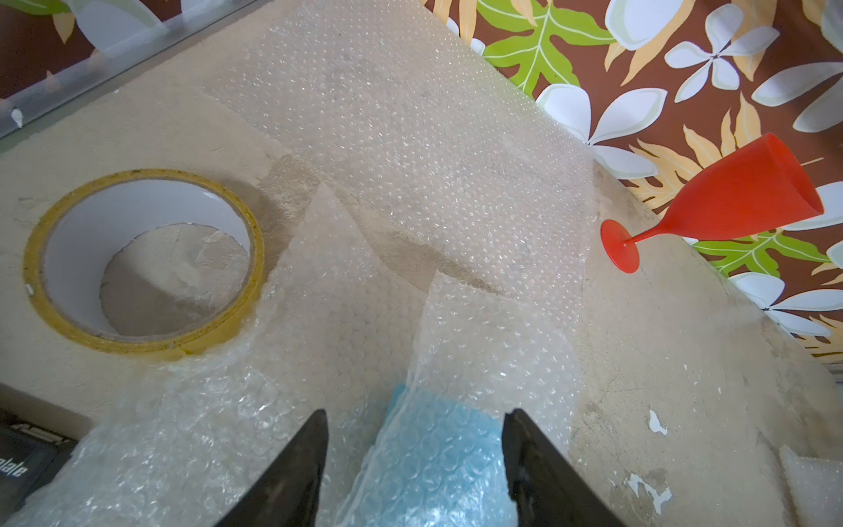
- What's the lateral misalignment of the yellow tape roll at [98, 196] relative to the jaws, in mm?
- Left 152 mm
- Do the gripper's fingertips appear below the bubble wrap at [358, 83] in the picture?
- Yes
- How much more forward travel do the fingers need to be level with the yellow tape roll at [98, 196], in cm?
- 7.5 cm
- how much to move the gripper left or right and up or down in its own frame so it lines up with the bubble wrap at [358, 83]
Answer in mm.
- Left 62 mm, then up 103 mm
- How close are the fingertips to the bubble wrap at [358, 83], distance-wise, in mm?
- 308 mm
